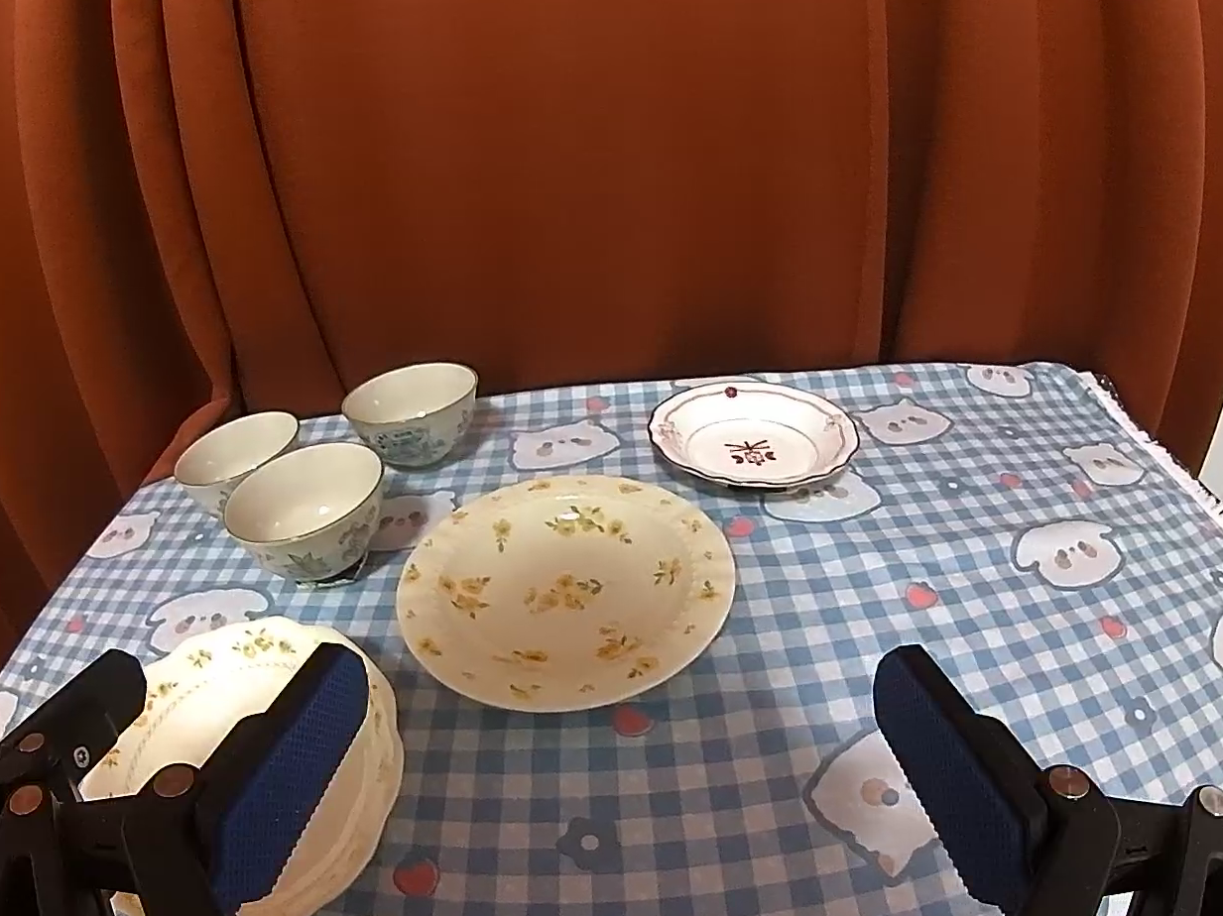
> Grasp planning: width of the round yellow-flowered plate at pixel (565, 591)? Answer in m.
0.203 m
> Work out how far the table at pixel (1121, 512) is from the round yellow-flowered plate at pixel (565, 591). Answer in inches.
19.3 in
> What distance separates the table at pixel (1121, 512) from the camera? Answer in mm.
414 mm
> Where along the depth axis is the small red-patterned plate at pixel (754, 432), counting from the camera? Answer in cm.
54.5 cm
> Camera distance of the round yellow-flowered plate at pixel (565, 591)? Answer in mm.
390 mm
